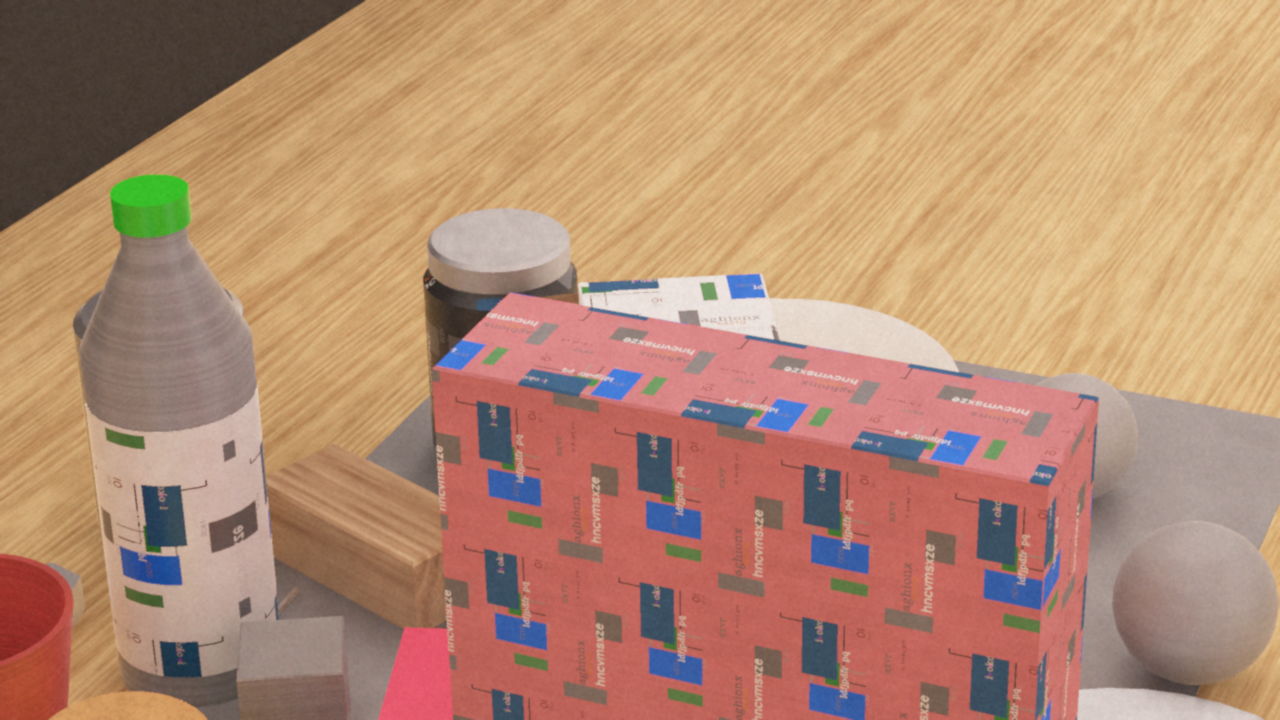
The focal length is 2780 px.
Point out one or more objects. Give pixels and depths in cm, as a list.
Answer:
- block (293, 670): 108.9 cm
- ball (1195, 603): 110.2 cm

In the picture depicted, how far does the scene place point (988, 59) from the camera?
5.743 feet

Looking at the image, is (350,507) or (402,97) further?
(402,97)

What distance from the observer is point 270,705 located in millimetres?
1091

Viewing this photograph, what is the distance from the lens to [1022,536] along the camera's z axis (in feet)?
2.48

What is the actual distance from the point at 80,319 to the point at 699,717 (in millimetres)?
479

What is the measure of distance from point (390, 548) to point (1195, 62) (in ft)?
2.53

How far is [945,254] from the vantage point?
4.935 feet

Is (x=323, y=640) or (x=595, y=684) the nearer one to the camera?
(x=595, y=684)

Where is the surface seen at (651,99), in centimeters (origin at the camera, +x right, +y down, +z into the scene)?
(0.7, -16.0, 170.3)

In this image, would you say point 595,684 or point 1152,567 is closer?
point 595,684

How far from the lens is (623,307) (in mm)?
993

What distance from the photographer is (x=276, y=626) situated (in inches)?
43.97

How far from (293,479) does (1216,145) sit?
657 mm

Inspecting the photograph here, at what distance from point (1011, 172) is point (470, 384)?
0.84 meters

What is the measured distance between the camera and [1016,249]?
1.51 metres

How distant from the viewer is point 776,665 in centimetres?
81.0

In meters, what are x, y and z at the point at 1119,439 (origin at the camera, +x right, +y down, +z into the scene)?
(0.214, 0.036, 1.242)
